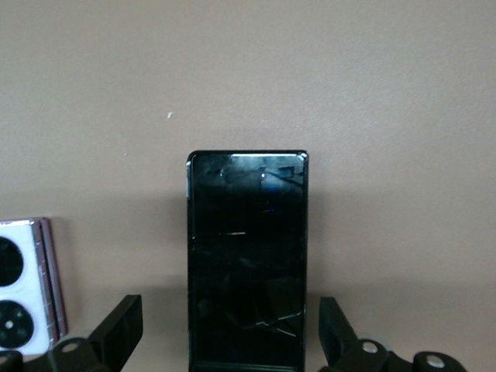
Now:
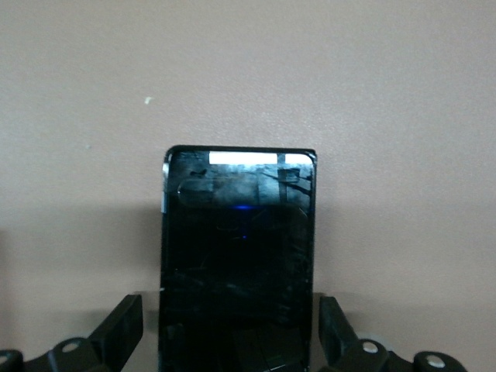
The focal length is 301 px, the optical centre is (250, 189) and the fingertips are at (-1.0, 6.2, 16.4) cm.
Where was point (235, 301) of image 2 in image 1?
[245, 271]
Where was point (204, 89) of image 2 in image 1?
[213, 103]
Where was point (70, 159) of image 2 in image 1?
[113, 164]
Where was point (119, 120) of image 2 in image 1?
[148, 132]
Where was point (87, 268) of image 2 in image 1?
[131, 247]
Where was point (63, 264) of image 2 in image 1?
[113, 244]
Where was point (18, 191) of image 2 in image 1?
[77, 189]
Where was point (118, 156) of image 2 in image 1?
[149, 160]
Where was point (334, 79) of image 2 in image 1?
[321, 88]
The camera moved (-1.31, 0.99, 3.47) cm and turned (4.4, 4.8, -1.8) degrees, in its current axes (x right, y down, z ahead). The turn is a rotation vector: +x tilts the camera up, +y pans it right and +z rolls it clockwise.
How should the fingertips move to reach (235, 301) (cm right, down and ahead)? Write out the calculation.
Match in image 1: (245, 271)
Lens distortion: small
Corrected for the turn = (245, 271) rotated by (-4.4, -4.8, 1.8) degrees = (216, 296)
Parallax in x = 216 - 235 = -19 px
Pixels from centre = 216 - 250 = -34 px
Depth = (focal length * move right - pixels from centre * move ahead) / parallax = (301 * (-1.31) - (-34) * 3.47) / (-19) = (-394.31 - (-117.98)) / (-19) = -276.33 / (-19) = 14.5 cm
Right of the camera = (x - centre x) * depth / focal length = (235 - 250) * 14.5 / 301 = -0.7 cm
Down from the camera = (y - centre y) * depth / focal length = (301 - 189) * 14.5 / 301 = 5.4 cm
Offset = (right, down, depth) - fingertips = (-0.7, 5.4, 14.5) - (-1.0, 6.2, 16.4) = (0.3, -0.8, -1.9) cm
Between the fingers? yes
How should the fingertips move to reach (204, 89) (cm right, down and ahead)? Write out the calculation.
Match in image 1: (213, 103)
Lens distortion: small
Corrected for the turn = (213, 103) rotated by (-4.4, -4.8, 1.8) degrees = (190, 125)
Parallax in y = 125 - 89 = 36 px
Pixels from centre = 125 - 189 = -64 px
Depth = (focal length * move down - pixels from centre * move ahead) / parallax = (301 * 0.99 - (-64) * 3.47) / 36 = (297.99 - (-222.08)) / 36 = 520.07 / 36 = 14.4 cm
Right of the camera = (x - centre x) * depth / focal length = (204 - 250) * 14.4 / 301 = -2.2 cm
Down from the camera = (y - centre y) * depth / focal length = (89 - 189) * 14.4 / 301 = -4.8 cm
Offset = (right, down, depth) - fingertips = (-2.2, -4.8, 14.4) - (-1.0, 6.2, 16.4) = (-1.2, -11.0, -2.0) cm
Between the fingers? no
